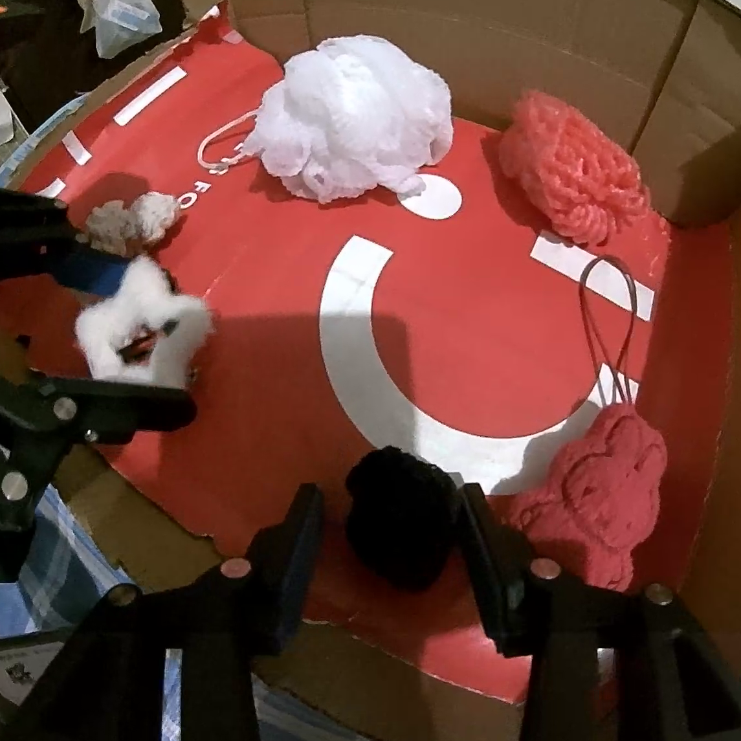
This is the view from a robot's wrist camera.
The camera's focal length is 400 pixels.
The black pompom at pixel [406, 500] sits 10.7 centimeters from the camera.
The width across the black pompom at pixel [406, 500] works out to 3.3 centimeters.
